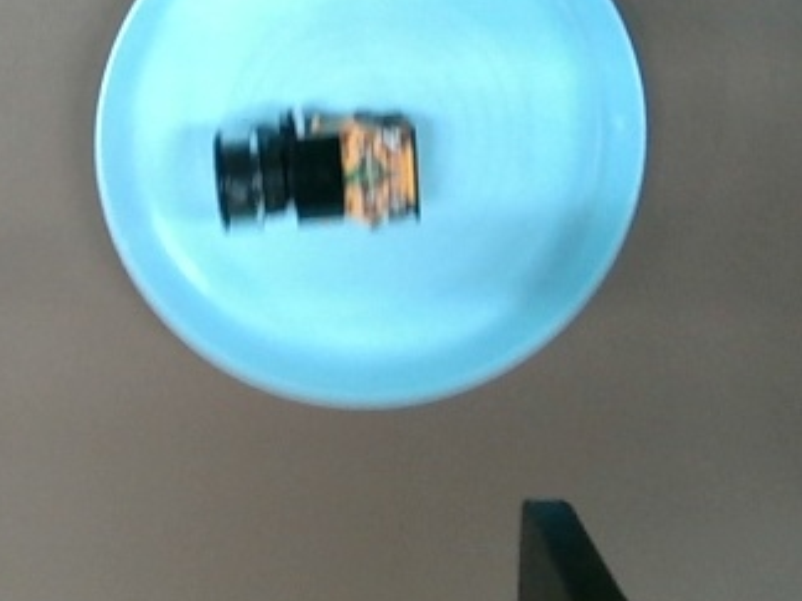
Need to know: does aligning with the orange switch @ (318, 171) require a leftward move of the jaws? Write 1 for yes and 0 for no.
0

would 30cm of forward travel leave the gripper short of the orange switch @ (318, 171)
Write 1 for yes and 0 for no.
0

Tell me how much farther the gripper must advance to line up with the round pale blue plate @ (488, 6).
approximately 172mm

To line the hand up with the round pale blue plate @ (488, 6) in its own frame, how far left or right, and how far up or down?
right by 75mm; up by 110mm

